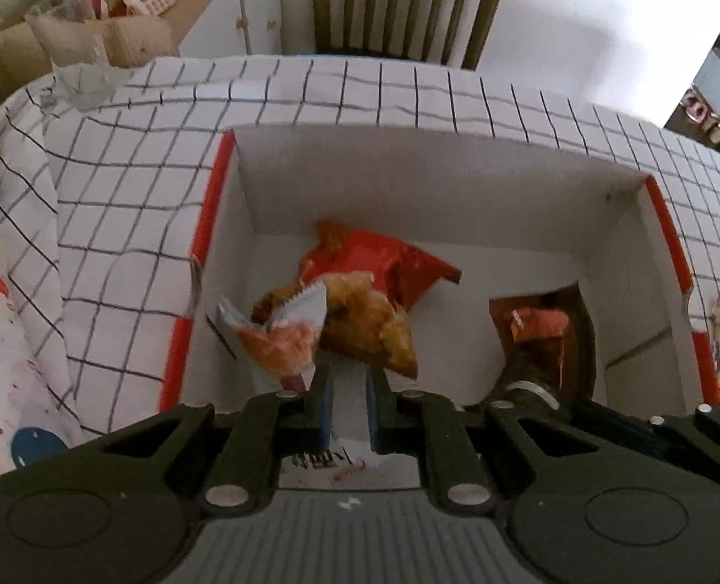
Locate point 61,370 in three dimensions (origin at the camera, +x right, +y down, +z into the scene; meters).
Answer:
(-0.207, 0.057, 0.228)

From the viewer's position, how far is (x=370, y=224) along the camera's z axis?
273 mm

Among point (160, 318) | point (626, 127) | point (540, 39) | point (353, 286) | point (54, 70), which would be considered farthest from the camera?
point (540, 39)

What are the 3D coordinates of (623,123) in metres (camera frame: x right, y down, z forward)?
(0.320, -0.199, 0.393)

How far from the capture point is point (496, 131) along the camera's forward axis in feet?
1.17

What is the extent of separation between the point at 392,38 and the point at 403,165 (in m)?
0.85

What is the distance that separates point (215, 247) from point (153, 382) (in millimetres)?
114

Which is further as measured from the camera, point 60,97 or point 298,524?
point 60,97

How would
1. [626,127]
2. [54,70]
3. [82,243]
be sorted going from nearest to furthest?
[82,243]
[54,70]
[626,127]

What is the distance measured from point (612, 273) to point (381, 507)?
0.27 meters

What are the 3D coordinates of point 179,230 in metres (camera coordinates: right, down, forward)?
(-0.136, -0.046, 0.288)

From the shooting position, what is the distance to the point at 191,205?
29.9 centimetres

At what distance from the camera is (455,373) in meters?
0.25

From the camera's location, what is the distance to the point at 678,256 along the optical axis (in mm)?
189

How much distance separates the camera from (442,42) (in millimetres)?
835

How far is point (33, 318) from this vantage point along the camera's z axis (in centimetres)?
24.1

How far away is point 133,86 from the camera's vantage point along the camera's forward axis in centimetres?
35.9

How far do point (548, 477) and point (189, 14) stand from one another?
579 mm

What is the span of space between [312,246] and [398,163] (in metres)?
0.09

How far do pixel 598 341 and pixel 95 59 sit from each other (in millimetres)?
552

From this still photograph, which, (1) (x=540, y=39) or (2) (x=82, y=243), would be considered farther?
(1) (x=540, y=39)

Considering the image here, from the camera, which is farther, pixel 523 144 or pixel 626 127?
pixel 626 127

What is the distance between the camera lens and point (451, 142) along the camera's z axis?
21.3 centimetres
